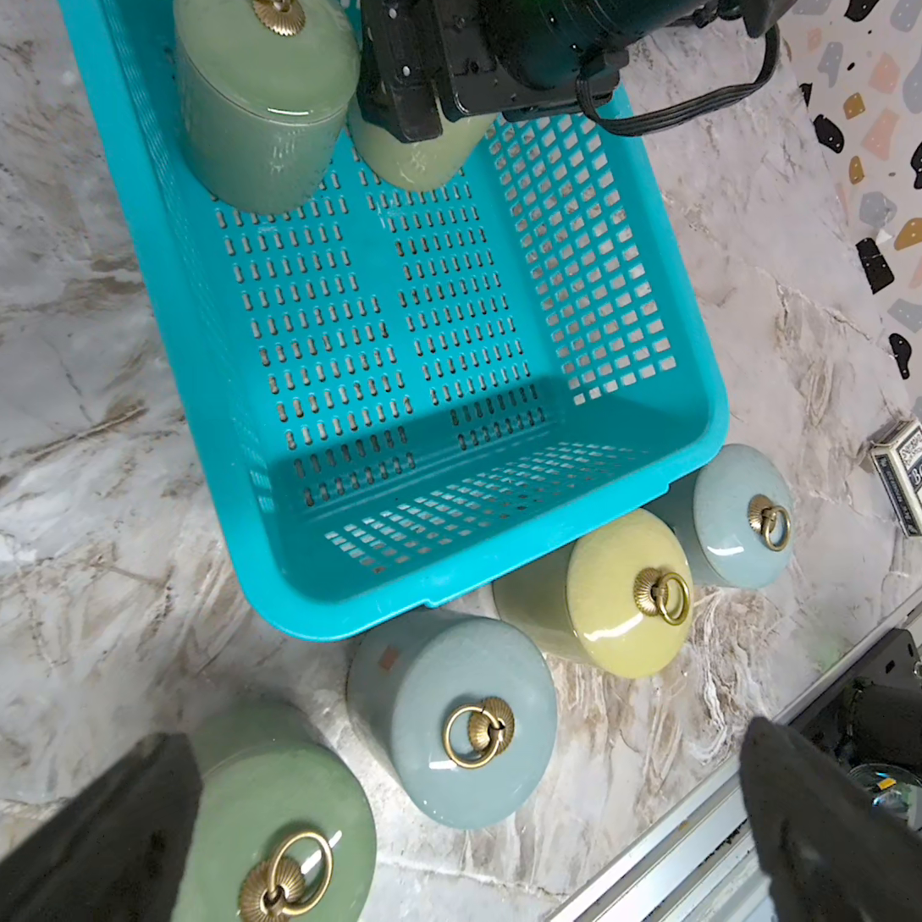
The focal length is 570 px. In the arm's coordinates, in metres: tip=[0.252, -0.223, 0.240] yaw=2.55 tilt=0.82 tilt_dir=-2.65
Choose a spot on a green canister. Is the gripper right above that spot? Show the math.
Green canister: at (284, 839)
Going straight down, the gripper lands at: (273, 635)
Error right in the picture ≈ -0.005 m
Error up in the picture ≈ -0.056 m
Picture right, in the arm's axes = (cos(yaw), sin(yaw)) = (cos(2.55), sin(2.55)) = (-0.830, 0.558)
Picture up, in the arm's axes = (-sin(yaw), cos(yaw)) = (-0.558, -0.830)
Move = error right × picture right + error up × picture up = -0.005 × (-0.830, 0.558) + (-0.056) × (-0.558, -0.830) = (0.035, 0.044) m
New position = tip + move = (0.252, -0.223) + (0.035, 0.044) = (0.287, -0.179) m
Distance to move = √(0.035² + 0.044²) = 0.056 m
Lined up (within 0.02 m)? 0.056 ≥ 0.02, so no
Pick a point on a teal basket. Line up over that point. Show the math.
Teal basket: at (448, 377)
Going straight down, the gripper lands at: (273, 635)
Error right in the picture ≈ 0.092 m
Error up in the picture ≈ 0.141 m
Picture right, in the arm's axes = (cos(yaw), sin(yaw)) = (cos(2.55), sin(2.55)) = (-0.830, 0.558)
Picture up, in the arm's axes = (-sin(yaw), cos(yaw)) = (-0.558, -0.830)
Move = error right × picture right + error up × picture up = 0.092 × (-0.830, 0.558) + 0.141 × (-0.558, -0.830) = (-0.155, -0.066) m
New position = tip + move = (0.252, -0.223) + (-0.155, -0.066) = (0.097, -0.289) m
Distance to move = √((-0.155)² + (-0.066)²) = 0.168 m
Lined up already (within 0.02 m)? 0.168 ≥ 0.02, so no
